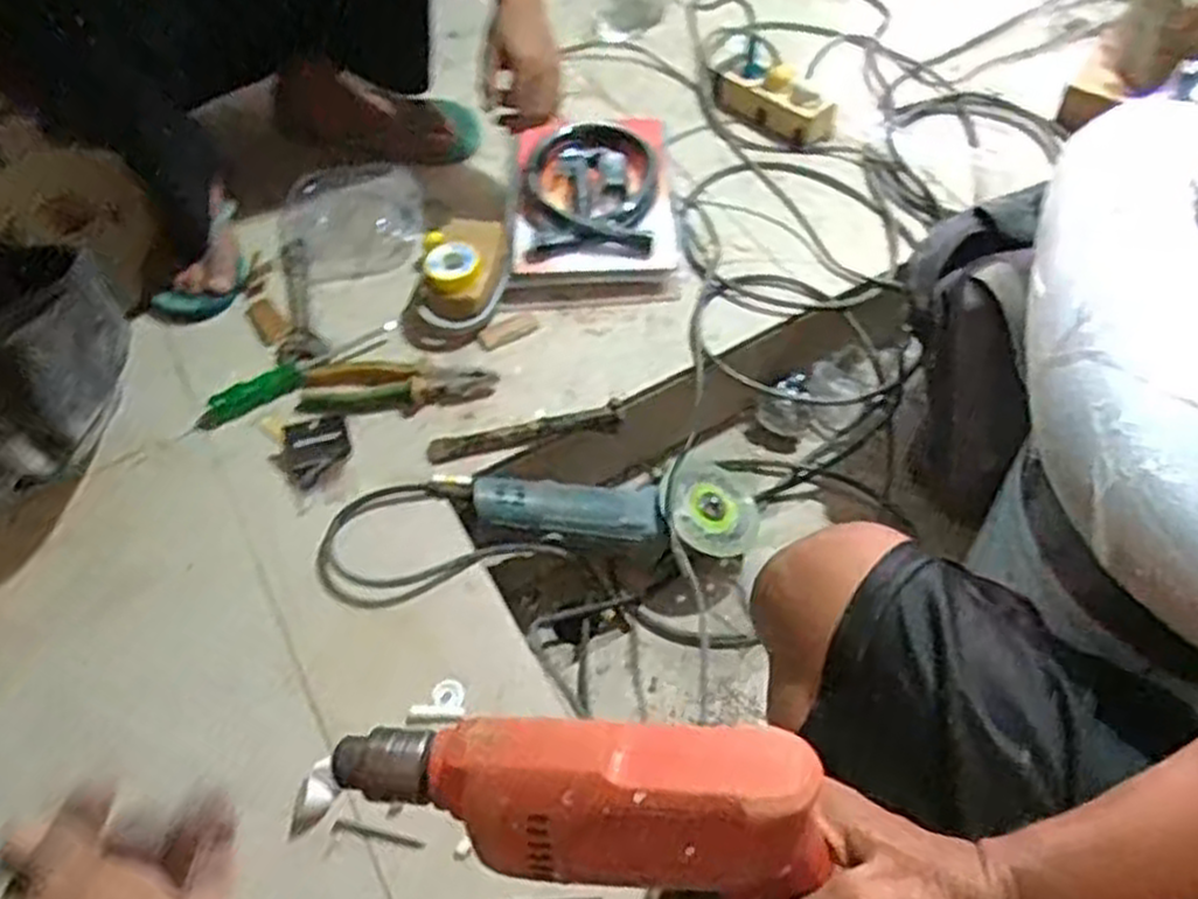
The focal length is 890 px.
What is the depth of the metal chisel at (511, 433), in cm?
82.8
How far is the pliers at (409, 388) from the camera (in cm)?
85.5
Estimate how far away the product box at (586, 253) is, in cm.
98.4
